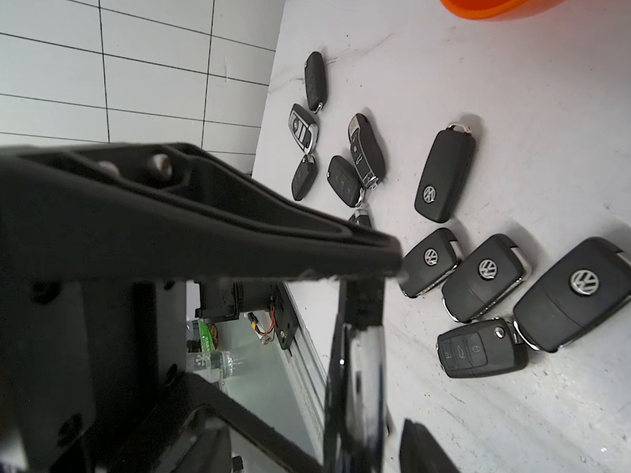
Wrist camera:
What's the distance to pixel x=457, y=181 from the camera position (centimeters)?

25.5

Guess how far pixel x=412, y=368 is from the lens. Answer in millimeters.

309

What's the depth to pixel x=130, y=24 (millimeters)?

556

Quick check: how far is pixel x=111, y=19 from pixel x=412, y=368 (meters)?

0.643

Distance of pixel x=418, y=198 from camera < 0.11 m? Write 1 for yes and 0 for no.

0

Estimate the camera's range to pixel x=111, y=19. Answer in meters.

0.544

